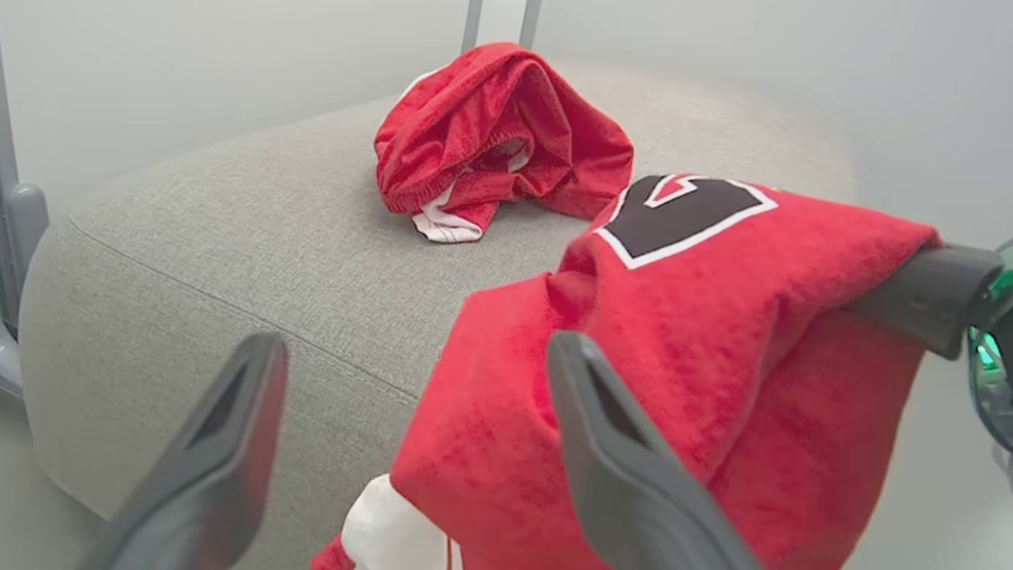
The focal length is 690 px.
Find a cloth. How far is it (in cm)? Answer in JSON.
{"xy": [493, 137], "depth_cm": 43.2}
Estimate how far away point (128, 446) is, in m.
0.46
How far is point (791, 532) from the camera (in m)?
0.19
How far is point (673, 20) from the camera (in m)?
1.27
